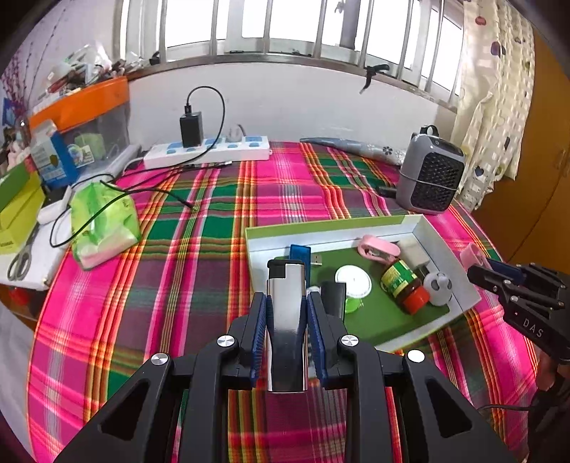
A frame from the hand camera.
Tell me the distance from the viewpoint to the point at 357,354.
Roughly 2.7 inches from the viewpoint.
what is distance of the point at 395,239 to the camera
That's 10.6 inches.
How far does the camera sit from the point at 132,251?
Estimated at 8.6 inches.
